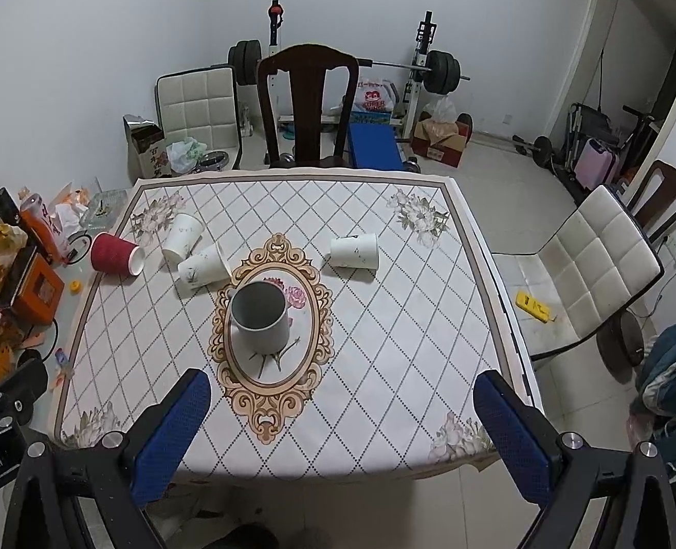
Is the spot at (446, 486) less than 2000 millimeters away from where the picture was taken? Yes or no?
Yes
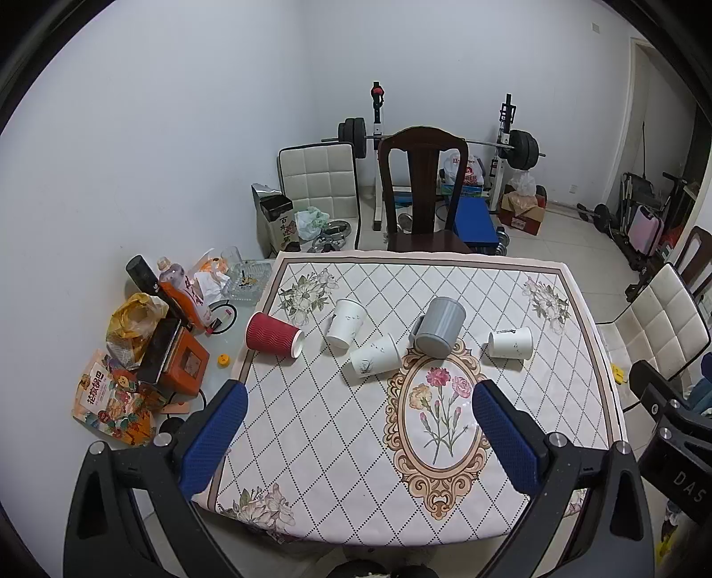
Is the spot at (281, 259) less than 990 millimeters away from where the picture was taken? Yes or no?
Yes
